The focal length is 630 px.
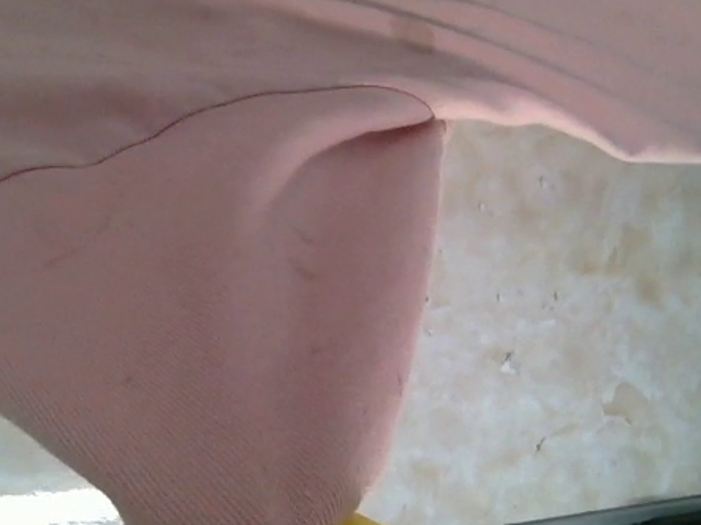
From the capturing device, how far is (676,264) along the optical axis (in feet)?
1.531

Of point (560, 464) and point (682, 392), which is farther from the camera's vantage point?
point (682, 392)

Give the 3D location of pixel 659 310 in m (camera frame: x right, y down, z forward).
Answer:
(0.217, 0.035, 0.457)

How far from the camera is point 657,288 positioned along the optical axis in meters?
0.456

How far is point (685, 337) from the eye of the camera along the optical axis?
0.471 meters

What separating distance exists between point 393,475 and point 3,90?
0.270 metres

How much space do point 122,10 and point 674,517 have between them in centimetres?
48.7

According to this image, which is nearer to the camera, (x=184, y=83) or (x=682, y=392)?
(x=184, y=83)

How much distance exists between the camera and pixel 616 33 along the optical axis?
15.06 inches

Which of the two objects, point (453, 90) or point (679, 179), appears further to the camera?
point (679, 179)

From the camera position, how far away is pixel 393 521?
0.347 m

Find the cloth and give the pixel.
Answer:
[192,340]

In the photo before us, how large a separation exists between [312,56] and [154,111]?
77 mm

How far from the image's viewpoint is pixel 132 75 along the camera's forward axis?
24.7 centimetres

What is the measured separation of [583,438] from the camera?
16.56 inches

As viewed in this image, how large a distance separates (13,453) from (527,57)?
0.314 m

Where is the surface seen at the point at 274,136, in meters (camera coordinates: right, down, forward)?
(-0.030, -0.048, 0.244)

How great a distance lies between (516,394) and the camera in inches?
15.44
